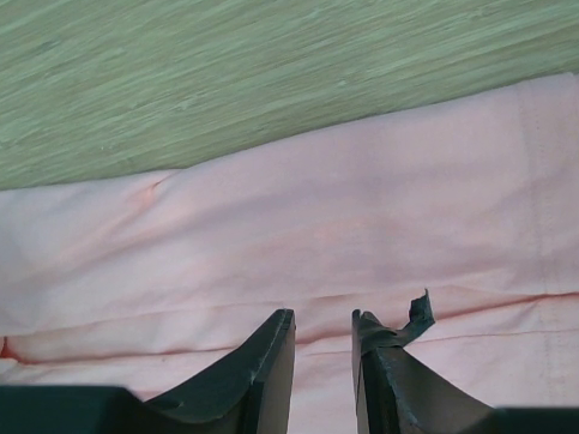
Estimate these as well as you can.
the pink cloth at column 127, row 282 L-R distance from jaws - left by 13.8 cm
approach-axis distance from the gripper tips to the pink cloth - 11.6 cm
